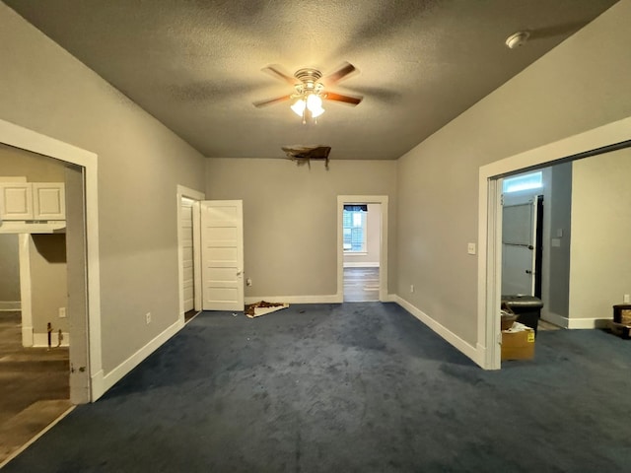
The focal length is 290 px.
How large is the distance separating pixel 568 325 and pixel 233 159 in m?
5.82

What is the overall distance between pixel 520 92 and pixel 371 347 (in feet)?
9.51

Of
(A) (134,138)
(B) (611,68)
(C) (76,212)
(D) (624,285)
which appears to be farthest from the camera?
(D) (624,285)

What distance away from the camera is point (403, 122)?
3.48 meters

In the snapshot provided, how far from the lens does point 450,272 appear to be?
3516mm

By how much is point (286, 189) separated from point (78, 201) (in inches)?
133

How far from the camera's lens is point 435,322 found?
3.88m

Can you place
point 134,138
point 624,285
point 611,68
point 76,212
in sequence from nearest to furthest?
point 611,68, point 76,212, point 134,138, point 624,285

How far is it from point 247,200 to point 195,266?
1.47m

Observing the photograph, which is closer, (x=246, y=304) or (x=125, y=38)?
(x=125, y=38)

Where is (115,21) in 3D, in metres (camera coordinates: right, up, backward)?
(-1.22, 1.31, -1.74)

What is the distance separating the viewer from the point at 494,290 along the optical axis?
2807 mm

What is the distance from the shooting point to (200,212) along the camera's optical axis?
189 inches

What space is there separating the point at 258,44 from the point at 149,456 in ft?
9.12

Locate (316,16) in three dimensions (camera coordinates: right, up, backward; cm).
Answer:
(1, 133, -172)

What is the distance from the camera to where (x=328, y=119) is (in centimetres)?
339

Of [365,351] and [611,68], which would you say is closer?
[611,68]

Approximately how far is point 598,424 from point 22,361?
526 cm

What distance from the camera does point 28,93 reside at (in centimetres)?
176

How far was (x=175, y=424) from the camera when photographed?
207 centimetres

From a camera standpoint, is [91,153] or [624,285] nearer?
[91,153]

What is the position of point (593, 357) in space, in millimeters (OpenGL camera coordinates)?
(3017, -1313, -3104)

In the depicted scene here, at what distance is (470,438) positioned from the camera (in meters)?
1.92
